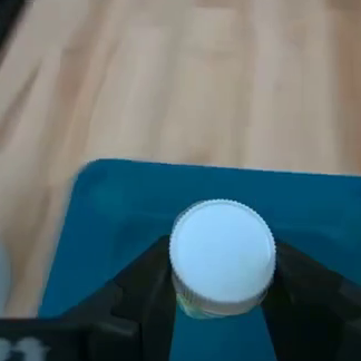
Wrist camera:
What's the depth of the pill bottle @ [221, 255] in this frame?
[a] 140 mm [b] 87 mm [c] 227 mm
[b] 87 mm
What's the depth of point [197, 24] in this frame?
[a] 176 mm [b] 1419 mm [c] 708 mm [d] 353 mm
[d] 353 mm
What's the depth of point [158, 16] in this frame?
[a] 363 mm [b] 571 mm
[a] 363 mm
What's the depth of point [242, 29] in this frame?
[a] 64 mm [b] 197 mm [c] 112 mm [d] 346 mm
[d] 346 mm
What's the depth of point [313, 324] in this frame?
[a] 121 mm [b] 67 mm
[b] 67 mm
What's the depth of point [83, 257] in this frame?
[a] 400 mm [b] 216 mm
[b] 216 mm
